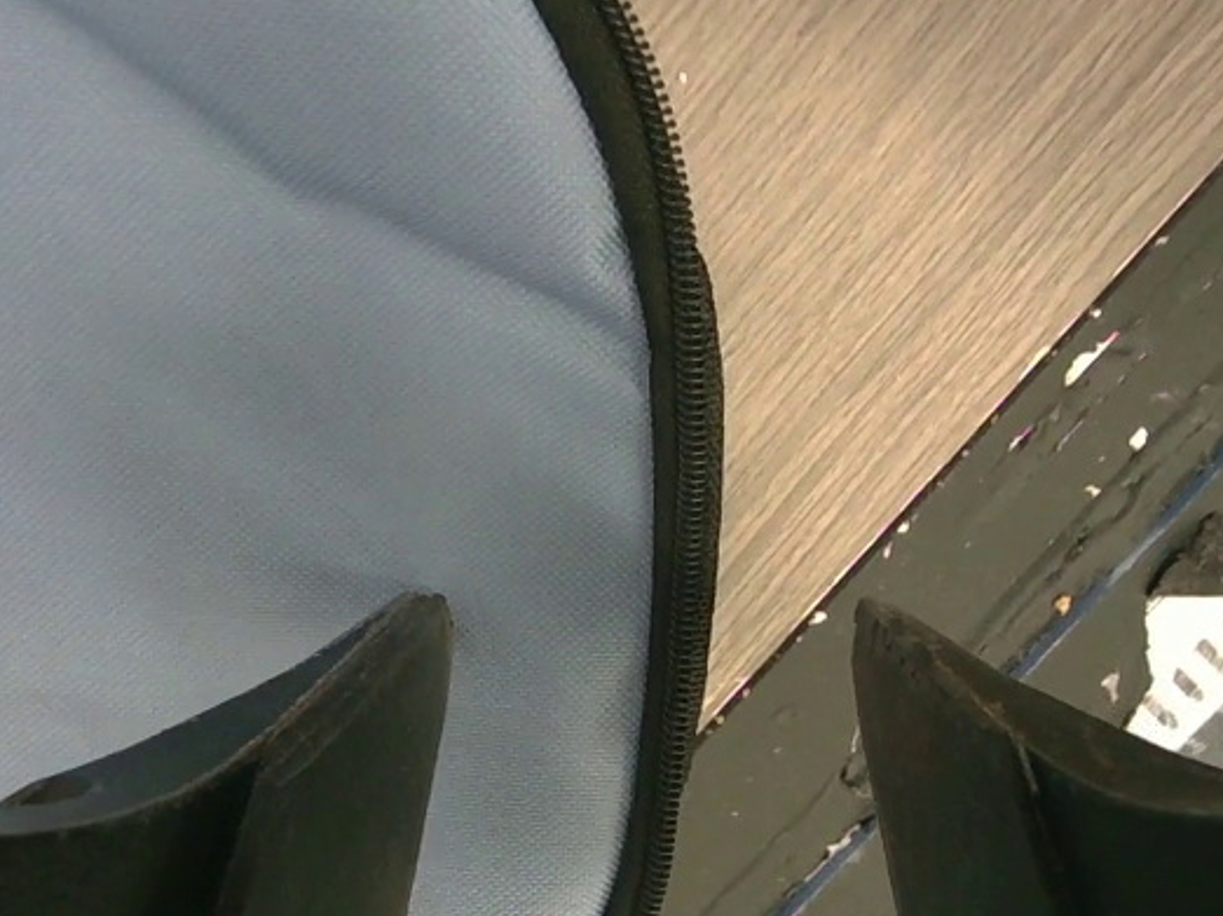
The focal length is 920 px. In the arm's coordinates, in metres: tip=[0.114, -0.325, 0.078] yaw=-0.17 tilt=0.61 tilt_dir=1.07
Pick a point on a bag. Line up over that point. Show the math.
Bag: pixel (319, 345)
Going straight down, the gripper lands at: (651, 609)
Error right in the picture: about -0.048 m
Error up in the picture: about 0.043 m
Picture right, in the arm's axes = (cos(yaw), sin(yaw)) = (cos(-0.17), sin(-0.17)) = (0.986, -0.169)
Picture up, in the arm's axes = (-sin(yaw), cos(yaw)) = (0.169, 0.986)
Move = error right * picture right + error up * picture up = -0.048 * (0.986, -0.169) + 0.043 * (0.169, 0.986) = (-0.040, 0.051) m
New position = tip + move = (0.114, -0.325) + (-0.040, 0.051) = (0.074, -0.274) m
Distance to move = sqrt((-0.040)^2 + 0.051^2) = 0.065 m
Already lined up (within 0.02 m)? 0.065 >= 0.02, so no
